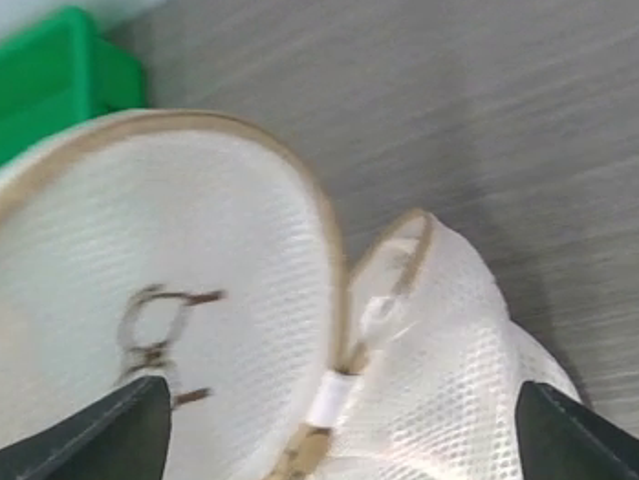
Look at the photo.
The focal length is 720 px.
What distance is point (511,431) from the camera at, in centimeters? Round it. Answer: roughly 30 centimeters
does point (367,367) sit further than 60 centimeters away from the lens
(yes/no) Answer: no
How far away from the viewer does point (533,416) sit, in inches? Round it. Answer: roughly 5 inches
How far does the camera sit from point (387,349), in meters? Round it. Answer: roughly 0.29 meters
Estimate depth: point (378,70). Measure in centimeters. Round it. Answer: roughly 41 centimeters
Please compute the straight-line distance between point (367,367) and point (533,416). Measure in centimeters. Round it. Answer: roughly 16 centimeters
